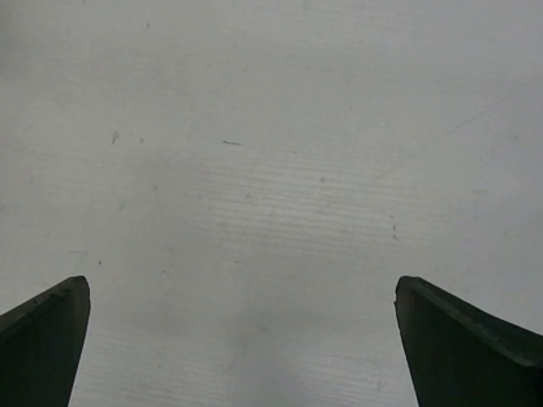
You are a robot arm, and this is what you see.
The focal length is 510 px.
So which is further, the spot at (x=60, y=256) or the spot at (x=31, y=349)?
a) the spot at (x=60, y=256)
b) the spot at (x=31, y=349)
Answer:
a) the spot at (x=60, y=256)
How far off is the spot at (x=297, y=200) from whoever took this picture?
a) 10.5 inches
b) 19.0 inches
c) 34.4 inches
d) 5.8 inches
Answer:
a) 10.5 inches
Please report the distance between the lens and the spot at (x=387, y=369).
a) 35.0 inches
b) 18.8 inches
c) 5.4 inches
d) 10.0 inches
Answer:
d) 10.0 inches
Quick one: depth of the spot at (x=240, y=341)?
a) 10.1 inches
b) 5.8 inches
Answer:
a) 10.1 inches
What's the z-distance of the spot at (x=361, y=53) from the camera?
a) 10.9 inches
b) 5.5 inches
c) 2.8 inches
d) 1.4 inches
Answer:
a) 10.9 inches
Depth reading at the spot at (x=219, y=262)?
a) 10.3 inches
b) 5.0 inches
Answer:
a) 10.3 inches
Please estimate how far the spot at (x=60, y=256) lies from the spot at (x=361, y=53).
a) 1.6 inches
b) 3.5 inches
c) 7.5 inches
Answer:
c) 7.5 inches
